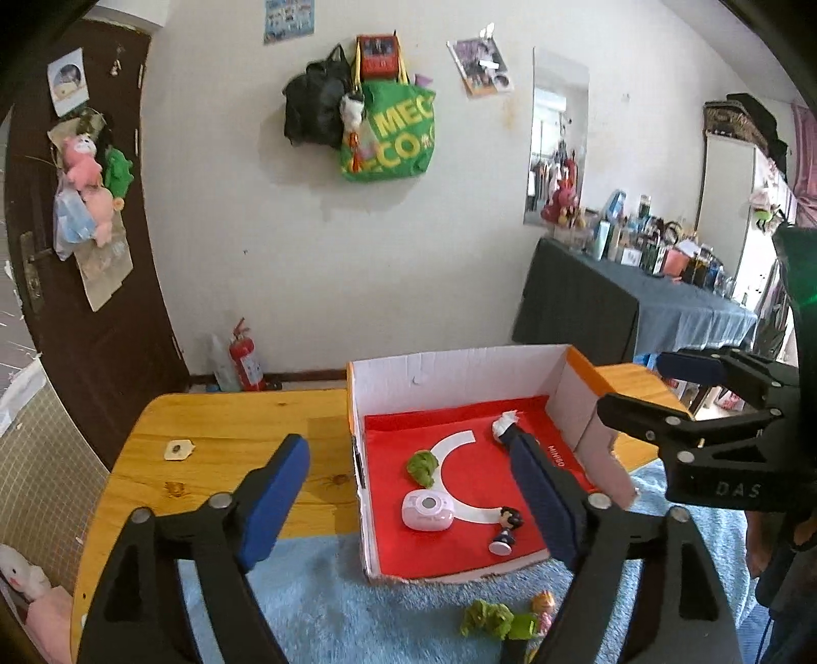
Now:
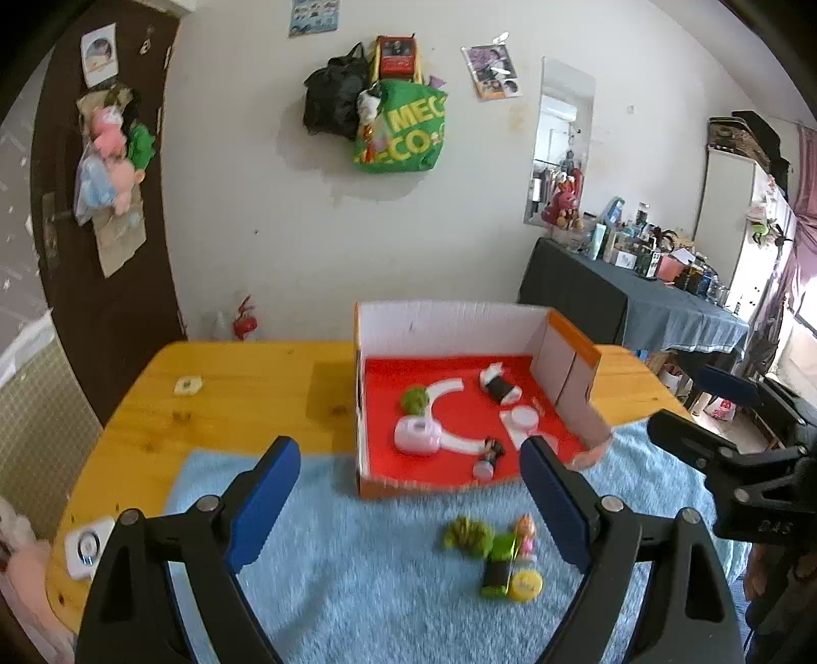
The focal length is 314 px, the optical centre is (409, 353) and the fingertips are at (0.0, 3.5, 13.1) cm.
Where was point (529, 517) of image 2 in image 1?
[548, 591]
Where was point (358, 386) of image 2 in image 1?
[357, 462]
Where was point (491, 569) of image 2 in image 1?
[508, 649]
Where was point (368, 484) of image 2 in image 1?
[377, 579]
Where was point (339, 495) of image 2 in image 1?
[348, 582]
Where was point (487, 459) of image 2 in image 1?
[504, 534]
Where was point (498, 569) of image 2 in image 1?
[515, 648]
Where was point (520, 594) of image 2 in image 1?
out of view
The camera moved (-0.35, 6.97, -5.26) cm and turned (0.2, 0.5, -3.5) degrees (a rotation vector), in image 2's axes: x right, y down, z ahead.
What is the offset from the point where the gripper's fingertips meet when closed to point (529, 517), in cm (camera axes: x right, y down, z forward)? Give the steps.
In image 1: (548, 591)
Lens distortion: too large to triangulate
Depth by eye: about 25.7 cm
Right of the camera: about 11.6 cm
Down from the camera: about 15.8 cm
Offset = (right, down, depth) - fingertips = (11.6, 15.8, 25.7) - (0.0, 3.5, 13.1) = (11.6, 12.3, 12.6) cm
Is that point where the fingertips would close? no
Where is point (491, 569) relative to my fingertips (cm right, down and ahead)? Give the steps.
In image 1: (508, 649)
Lens distortion: too large to triangulate
Depth by eye: about 21.7 cm
Right of the camera: about 7.1 cm
Down from the camera: about 18.6 cm
Offset = (right, down, depth) - fingertips = (7.1, 18.6, 21.7) - (0.0, 3.5, 13.1) = (7.1, 15.1, 8.6) cm
Is that point where the fingertips would close? no
